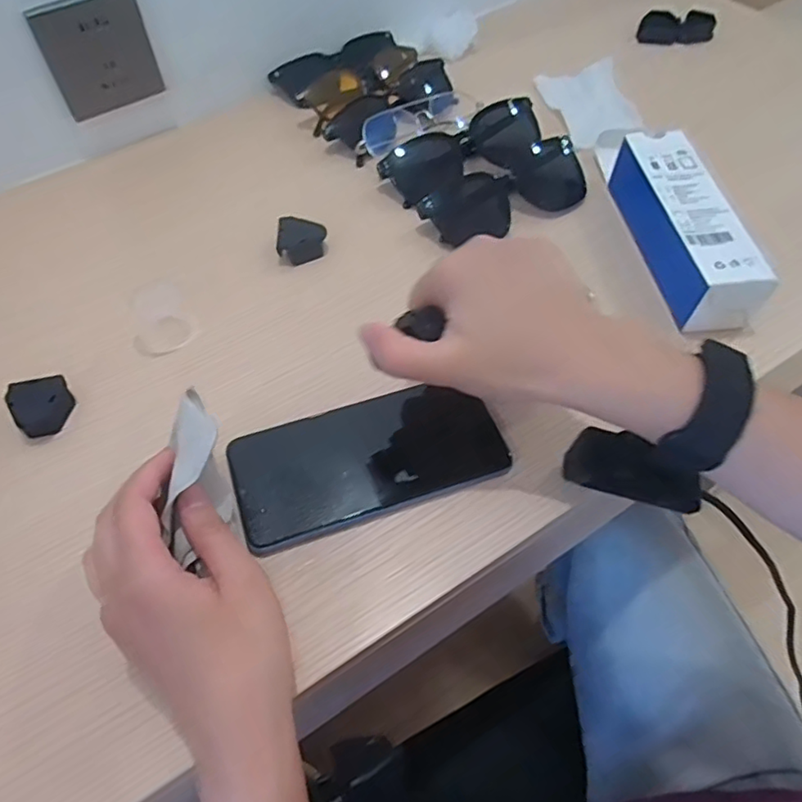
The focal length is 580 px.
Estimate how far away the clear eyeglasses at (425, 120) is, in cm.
52.4
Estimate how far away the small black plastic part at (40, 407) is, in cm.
37.4
